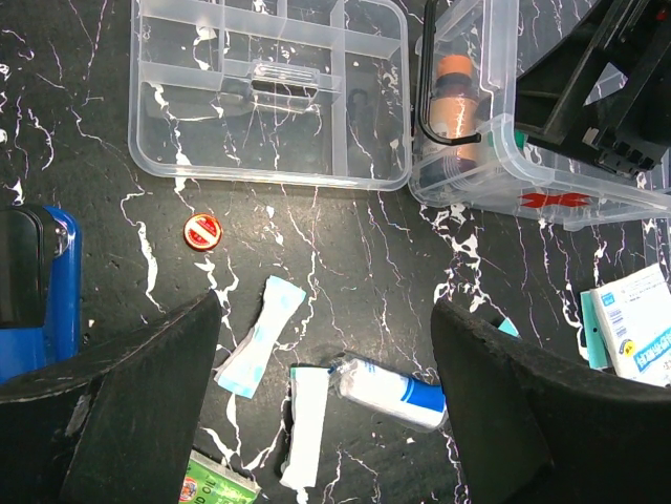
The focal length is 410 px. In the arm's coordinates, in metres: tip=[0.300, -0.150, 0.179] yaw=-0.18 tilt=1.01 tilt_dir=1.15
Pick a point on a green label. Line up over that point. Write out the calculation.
Green label: pixel (206, 487)
Going straight down, the gripper lands at: (248, 300)
Offset right in the picture ≈ -0.028 m
Offset up in the picture ≈ -0.120 m
Picture right, in the arm's axes = (cos(yaw), sin(yaw)) = (cos(-0.18), sin(-0.18)) = (0.984, -0.179)
Picture up, in the arm's axes = (-sin(yaw), cos(yaw)) = (0.179, 0.984)
Move = offset right × picture right + offset up × picture up = -0.028 × (0.984, -0.179) + (-0.120) × (0.179, 0.984) = (-0.049, -0.113) m
Goal = tip + move = (0.300, -0.150) + (-0.049, -0.113) = (0.251, -0.263) m
Distance to move = √((-0.049)² + (-0.113)²) = 0.123 m
Already lined up (within 0.02 m)? 0.123 ≥ 0.02, so no
